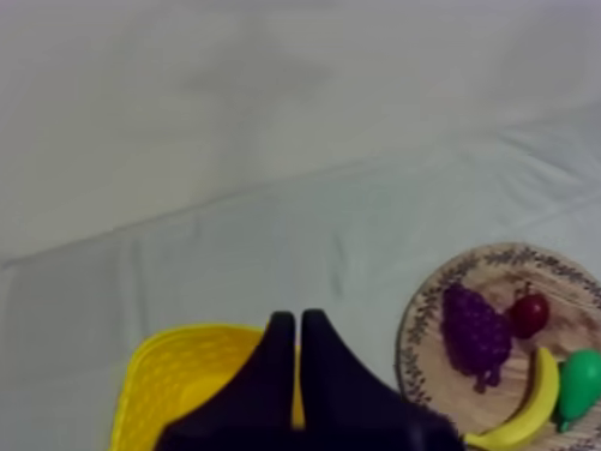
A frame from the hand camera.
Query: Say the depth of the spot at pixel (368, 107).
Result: 0.662 metres, roughly.
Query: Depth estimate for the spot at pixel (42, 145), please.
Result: Close to 0.537 metres.
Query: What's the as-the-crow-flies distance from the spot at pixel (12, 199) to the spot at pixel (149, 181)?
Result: They're about 0.211 metres apart.
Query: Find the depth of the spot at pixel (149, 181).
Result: Close to 0.643 metres.
